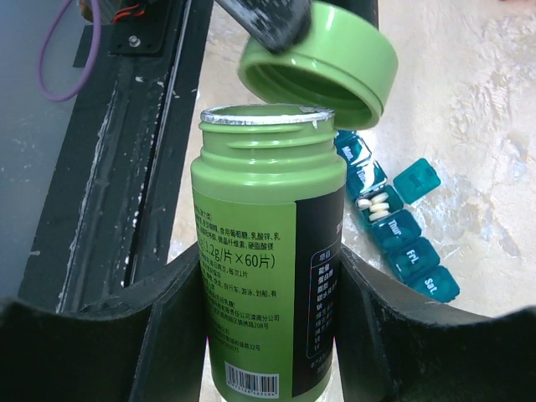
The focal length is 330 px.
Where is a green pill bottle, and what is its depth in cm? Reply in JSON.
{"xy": [269, 172], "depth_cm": 8.3}
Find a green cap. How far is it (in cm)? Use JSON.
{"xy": [341, 70], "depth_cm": 8.6}
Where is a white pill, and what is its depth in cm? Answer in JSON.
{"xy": [382, 196], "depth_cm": 31.5}
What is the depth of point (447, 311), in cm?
7.0
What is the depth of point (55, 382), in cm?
4.4
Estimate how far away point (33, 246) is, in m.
0.35
